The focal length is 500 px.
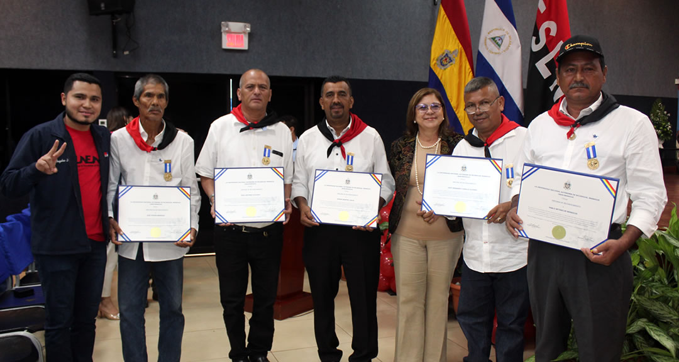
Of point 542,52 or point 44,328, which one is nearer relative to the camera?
point 44,328

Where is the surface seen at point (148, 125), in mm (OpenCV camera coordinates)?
(-1002, -291, 2598)

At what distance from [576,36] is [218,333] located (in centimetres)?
310

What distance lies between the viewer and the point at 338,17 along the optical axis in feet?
20.9

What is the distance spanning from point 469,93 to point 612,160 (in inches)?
31.6

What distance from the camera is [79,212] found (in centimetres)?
238

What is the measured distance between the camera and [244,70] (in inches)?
236

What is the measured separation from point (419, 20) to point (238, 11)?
2398 mm

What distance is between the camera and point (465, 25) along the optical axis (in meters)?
4.56

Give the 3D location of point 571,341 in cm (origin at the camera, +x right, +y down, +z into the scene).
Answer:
(118, 82, 253)

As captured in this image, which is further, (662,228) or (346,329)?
(346,329)

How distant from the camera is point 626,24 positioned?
7988 mm

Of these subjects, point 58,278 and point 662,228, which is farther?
point 662,228

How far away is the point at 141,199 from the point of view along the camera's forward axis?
254 centimetres

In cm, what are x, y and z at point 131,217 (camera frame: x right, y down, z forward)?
(-106, 19, 253)

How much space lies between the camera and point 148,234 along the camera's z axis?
8.28 ft

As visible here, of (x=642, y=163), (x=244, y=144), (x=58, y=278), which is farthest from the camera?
(x=244, y=144)

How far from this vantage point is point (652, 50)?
8266 millimetres

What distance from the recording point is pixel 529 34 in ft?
23.2

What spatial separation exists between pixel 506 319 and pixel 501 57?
2.53 meters

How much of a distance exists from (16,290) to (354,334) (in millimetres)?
2122

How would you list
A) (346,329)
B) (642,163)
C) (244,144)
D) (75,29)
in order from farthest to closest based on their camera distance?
1. (75,29)
2. (346,329)
3. (244,144)
4. (642,163)

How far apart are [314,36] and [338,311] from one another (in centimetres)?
359
